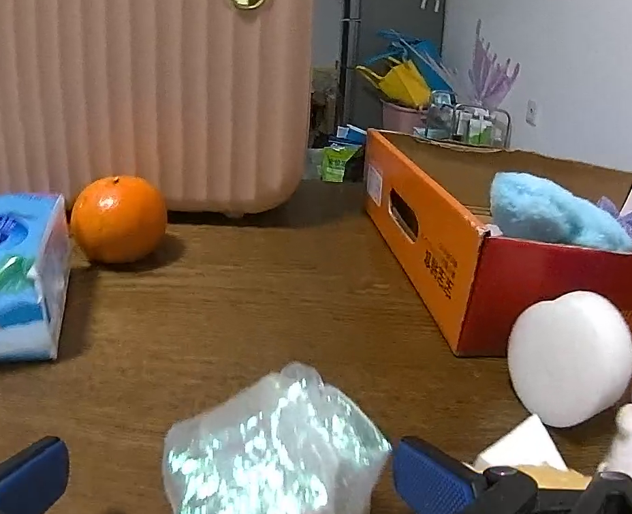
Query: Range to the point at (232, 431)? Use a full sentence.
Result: From where the picture was taken, the point at (232, 431) is about 13.2cm away.
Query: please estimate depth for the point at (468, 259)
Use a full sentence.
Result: The camera sees the point at (468, 259) at a depth of 24.5cm.
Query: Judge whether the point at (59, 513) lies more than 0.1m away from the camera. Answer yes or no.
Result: Yes
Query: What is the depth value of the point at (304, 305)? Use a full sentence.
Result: The estimated depth of the point at (304, 305) from the camera is 29.2cm.
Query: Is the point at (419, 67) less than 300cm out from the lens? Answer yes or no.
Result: Yes
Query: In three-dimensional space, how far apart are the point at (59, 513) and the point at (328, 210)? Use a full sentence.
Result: The point at (328, 210) lies at a distance from the point at (59, 513) of about 33.0cm.
